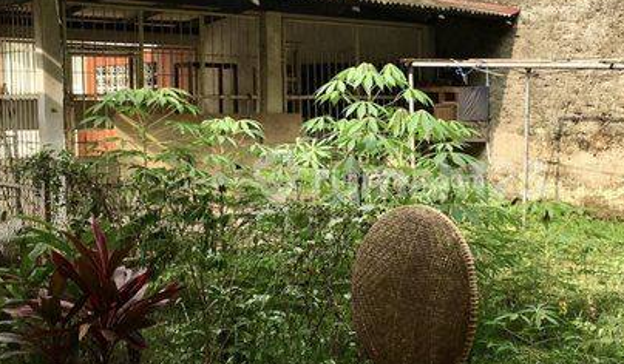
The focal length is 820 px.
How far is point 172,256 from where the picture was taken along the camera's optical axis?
403cm

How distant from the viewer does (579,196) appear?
10.8 meters

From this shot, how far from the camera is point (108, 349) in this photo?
2.99 metres

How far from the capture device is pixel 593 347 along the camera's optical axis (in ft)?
15.6

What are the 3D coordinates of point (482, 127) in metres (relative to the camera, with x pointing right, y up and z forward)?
(2.49, 0.80, 11.81)

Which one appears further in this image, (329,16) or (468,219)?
(329,16)

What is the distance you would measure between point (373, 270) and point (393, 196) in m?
1.58

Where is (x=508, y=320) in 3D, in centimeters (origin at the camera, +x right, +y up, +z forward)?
(120, -84, 491)

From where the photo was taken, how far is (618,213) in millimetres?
10338

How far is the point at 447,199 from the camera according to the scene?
4.09 meters

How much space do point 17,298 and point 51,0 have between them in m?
5.33

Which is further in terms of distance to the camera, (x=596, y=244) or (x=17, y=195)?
(x=596, y=244)

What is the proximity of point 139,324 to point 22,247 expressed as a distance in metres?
2.51

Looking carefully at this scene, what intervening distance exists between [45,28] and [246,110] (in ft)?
9.41

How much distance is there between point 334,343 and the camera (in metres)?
3.72

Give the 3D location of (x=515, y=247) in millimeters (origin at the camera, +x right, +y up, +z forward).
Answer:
(1413, -458, 5617)

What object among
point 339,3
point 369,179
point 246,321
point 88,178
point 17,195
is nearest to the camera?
point 246,321

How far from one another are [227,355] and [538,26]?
8789 mm

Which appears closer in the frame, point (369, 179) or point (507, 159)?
point (369, 179)

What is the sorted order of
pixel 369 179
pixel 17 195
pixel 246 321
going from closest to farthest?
pixel 246 321, pixel 369 179, pixel 17 195

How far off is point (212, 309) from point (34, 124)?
5722 mm

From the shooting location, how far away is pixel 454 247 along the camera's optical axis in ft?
7.33

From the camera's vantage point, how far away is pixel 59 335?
2.95 metres
